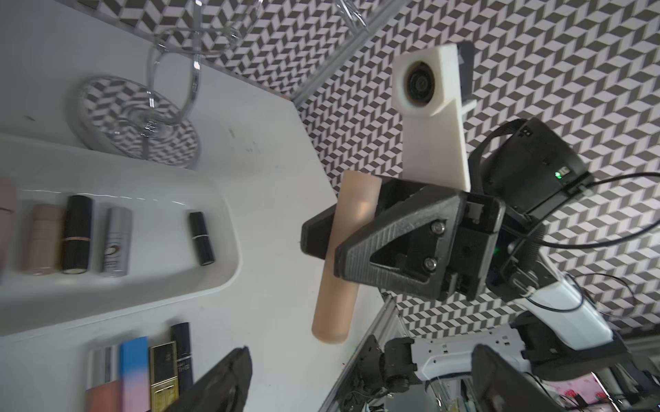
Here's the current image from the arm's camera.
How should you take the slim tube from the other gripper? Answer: Grip its free lower end gently, then let the other gripper release.
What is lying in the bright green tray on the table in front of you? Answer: The tray is white, not green; it holds several small tubes.
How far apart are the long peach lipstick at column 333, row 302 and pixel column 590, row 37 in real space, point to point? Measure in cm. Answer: approx. 77.2 cm
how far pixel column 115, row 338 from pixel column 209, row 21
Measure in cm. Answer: approx. 57.0 cm
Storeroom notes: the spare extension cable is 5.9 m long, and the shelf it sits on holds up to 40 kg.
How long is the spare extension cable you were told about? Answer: The spare extension cable is 5.9 m long.
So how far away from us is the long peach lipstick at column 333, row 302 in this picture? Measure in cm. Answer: approx. 11.9 cm
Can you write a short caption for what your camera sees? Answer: A robot arm holds a peach-coloured tube above a white table with cosmetics on it.
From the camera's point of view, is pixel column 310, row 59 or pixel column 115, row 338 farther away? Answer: pixel column 310, row 59
